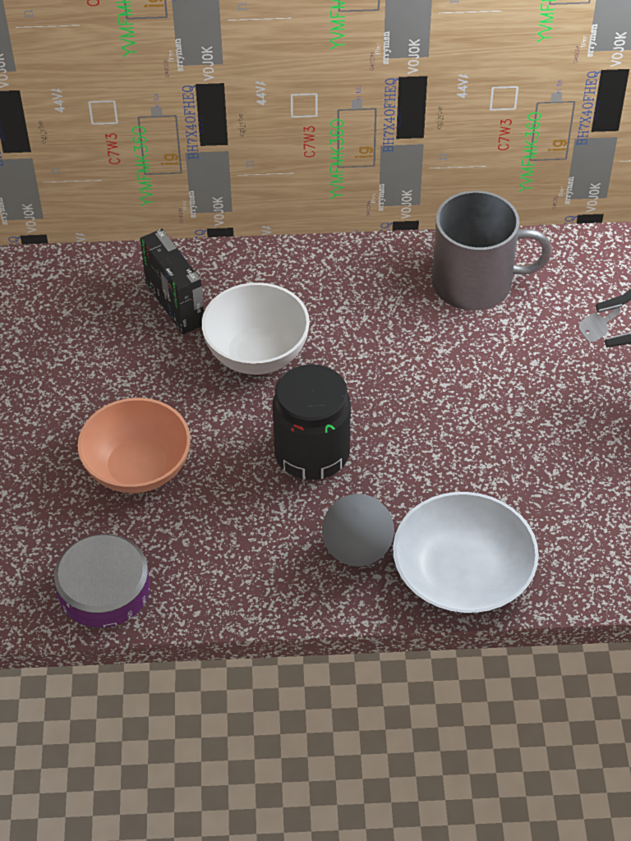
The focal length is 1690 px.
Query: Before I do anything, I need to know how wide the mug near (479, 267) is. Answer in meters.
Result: 0.12 m.
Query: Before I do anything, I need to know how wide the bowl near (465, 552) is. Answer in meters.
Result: 0.13 m.
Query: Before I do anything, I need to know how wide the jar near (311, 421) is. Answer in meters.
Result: 0.07 m.
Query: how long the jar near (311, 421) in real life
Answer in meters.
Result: 0.11 m.
